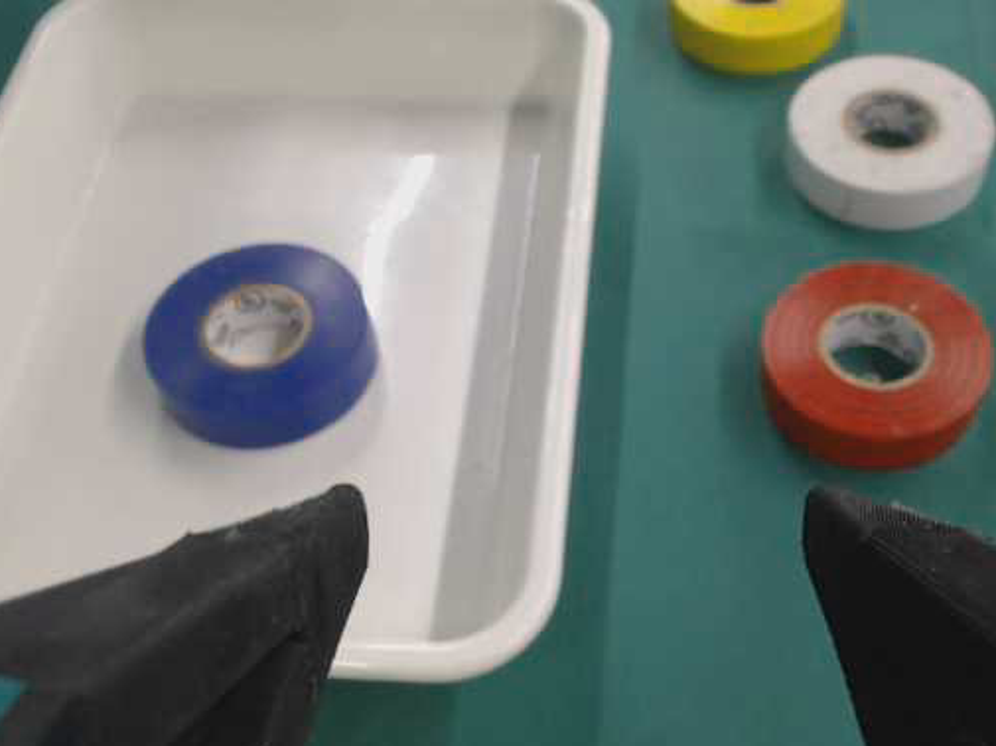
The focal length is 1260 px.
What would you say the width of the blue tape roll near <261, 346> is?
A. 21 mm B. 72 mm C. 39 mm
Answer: B
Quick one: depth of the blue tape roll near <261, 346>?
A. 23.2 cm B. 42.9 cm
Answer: B
